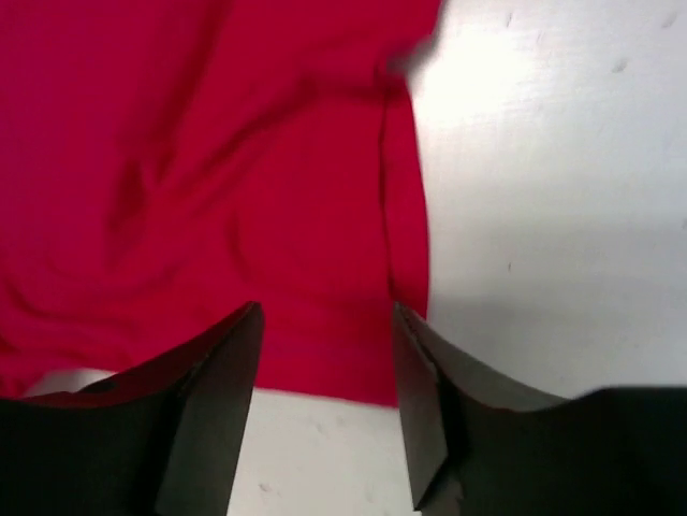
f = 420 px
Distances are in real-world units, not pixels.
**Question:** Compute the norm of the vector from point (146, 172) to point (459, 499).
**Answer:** About 0.262 m.

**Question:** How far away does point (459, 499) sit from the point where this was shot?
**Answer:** It's roughly 0.069 m from the lens.

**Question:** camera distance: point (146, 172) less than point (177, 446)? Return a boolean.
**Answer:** false

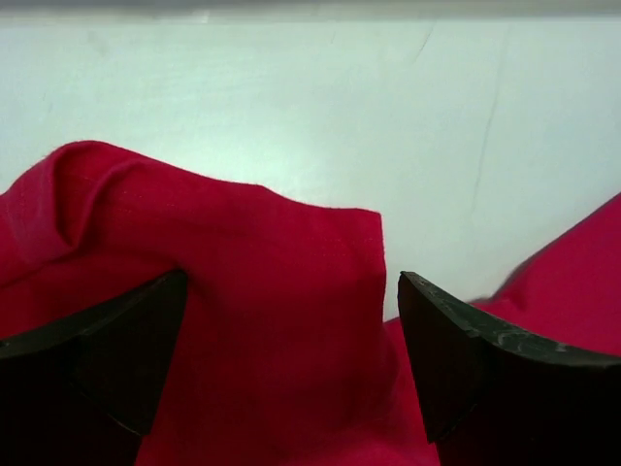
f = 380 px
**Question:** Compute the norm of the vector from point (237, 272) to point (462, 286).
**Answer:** About 0.114 m.

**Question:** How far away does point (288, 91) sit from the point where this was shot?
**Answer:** It's roughly 0.166 m from the lens.

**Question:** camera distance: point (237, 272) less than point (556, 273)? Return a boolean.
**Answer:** true

